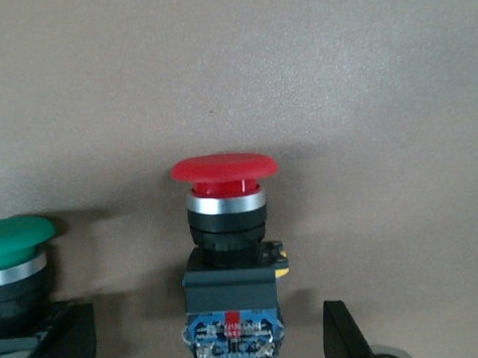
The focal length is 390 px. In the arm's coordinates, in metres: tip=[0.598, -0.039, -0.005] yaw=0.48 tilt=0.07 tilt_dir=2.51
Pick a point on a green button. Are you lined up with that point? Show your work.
Green button: pixel (1, 272)
Where the gripper would land: (209, 309)
Error right in the image ≈ -0.073 m
Error up in the image ≈ 0.024 m
Image right, in the arm's axes = (cos(yaw), sin(yaw)) = (cos(0.48), sin(0.48)) = (0.887, 0.462)
Image up, in the arm's axes = (-sin(yaw), cos(yaw)) = (-0.462, 0.887)
Move = error right × image right + error up × image up = -0.073 × (0.887, 0.462) + 0.024 × (-0.462, 0.887) = (-0.076, -0.012) m
Target = tip + move = (0.598, -0.039) + (-0.076, -0.012) = (0.522, -0.051) m
Length of the move = √((-0.076)² + (-0.012)²) = 0.077 m
Lined up (within 0.02 m)? 0.077 ≥ 0.02, so no
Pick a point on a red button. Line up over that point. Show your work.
Red button: pixel (226, 256)
Where the gripper would land: (209, 309)
Error right in the image ≈ 0.008 m
Error up in the image ≈ 0.027 m
Image right, in the arm's axes = (cos(yaw), sin(yaw)) = (cos(0.48), sin(0.48)) = (0.887, 0.462)
Image up, in the arm's axes = (-sin(yaw), cos(yaw)) = (-0.462, 0.887)
Move = error right × image right + error up × image up = 0.008 × (0.887, 0.462) + 0.027 × (-0.462, 0.887) = (-0.005, 0.028) m
Target = tip + move = (0.598, -0.039) + (-0.005, 0.028) = (0.593, -0.011) m
Length of the move = √((-0.005)² + 0.028²) = 0.028 m
Lined up before the move (within 0.02 m)? 0.028 ≥ 0.02, so no
